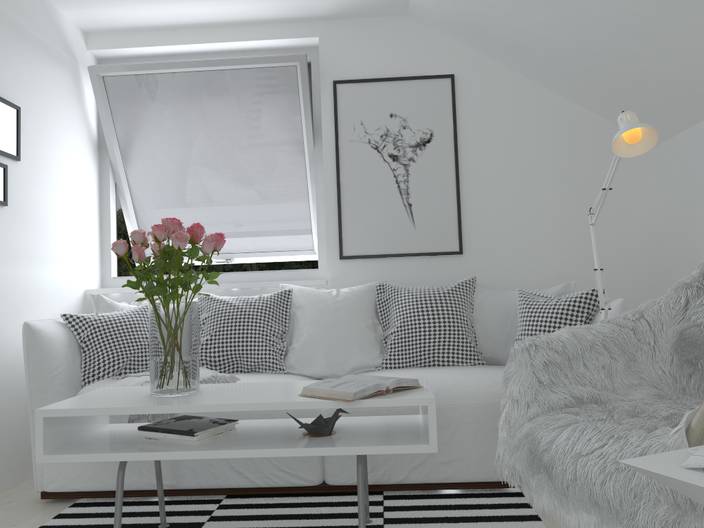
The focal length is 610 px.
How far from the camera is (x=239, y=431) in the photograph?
6.78 feet

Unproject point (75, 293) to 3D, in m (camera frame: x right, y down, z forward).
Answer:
(-1.57, 0.17, 3.48)

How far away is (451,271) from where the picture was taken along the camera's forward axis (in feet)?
11.7

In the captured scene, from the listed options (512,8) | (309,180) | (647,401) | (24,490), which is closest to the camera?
(647,401)

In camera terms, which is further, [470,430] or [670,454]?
[470,430]

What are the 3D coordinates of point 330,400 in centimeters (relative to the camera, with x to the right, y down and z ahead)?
(-6, 40, 181)

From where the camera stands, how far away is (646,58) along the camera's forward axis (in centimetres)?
280

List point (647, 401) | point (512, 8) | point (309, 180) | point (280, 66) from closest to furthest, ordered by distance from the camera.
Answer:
1. point (647, 401)
2. point (512, 8)
3. point (280, 66)
4. point (309, 180)

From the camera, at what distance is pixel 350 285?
359 centimetres

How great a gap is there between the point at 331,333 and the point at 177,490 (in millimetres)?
989

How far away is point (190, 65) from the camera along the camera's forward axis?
3.57 meters

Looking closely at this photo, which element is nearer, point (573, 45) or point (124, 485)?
point (124, 485)

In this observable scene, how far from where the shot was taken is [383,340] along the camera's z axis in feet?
10.1

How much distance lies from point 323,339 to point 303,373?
0.63ft

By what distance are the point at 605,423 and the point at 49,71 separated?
3.22 m

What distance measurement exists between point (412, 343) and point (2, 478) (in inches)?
77.4

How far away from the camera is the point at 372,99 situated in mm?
3632

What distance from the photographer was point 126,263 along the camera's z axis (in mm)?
8124

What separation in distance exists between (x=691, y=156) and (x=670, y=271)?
659 mm

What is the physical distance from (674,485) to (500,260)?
262 cm

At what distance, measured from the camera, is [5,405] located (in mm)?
2788

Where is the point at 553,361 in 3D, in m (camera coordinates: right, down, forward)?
(0.59, 0.28, 1.78)

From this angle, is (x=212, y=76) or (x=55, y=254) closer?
(x=55, y=254)
